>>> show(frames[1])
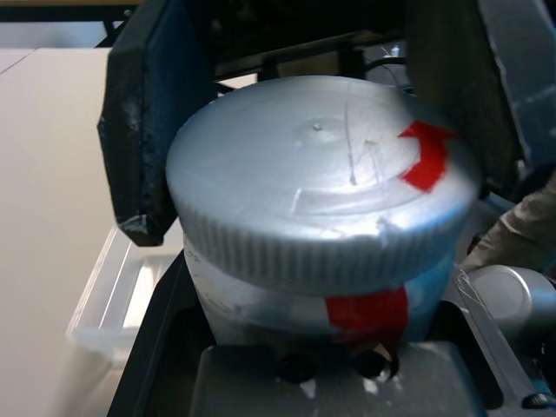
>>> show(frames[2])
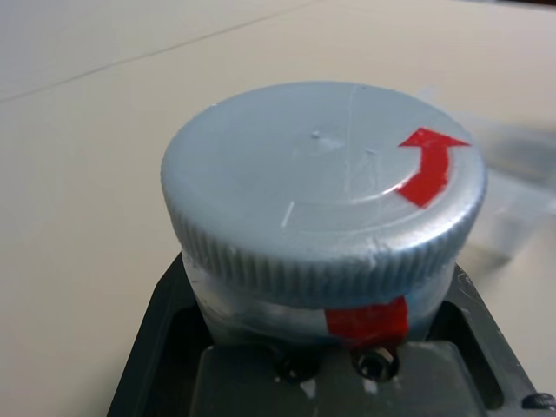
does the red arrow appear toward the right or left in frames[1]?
Right.

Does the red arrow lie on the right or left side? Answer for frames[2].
Right.

